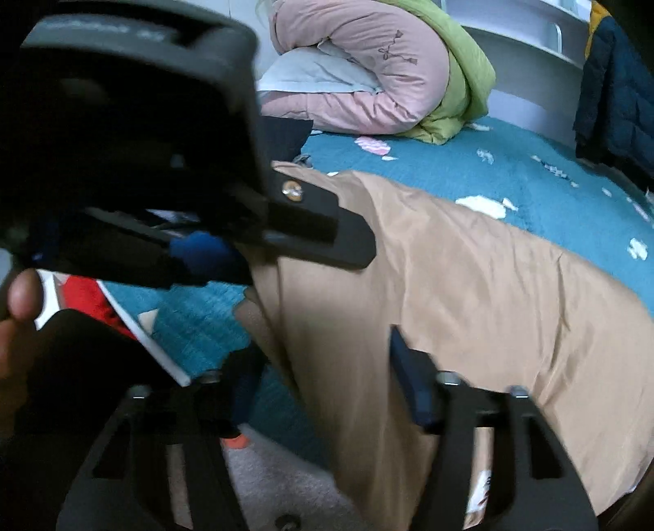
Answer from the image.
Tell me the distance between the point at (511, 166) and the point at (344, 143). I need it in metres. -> 0.399 metres.
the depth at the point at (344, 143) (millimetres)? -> 514 millimetres.
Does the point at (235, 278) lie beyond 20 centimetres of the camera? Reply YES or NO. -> NO.
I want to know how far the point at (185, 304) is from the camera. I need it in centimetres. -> 25.0 centimetres.
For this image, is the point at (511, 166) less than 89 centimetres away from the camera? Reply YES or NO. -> YES.
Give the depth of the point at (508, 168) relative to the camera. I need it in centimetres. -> 42.3 centimetres.
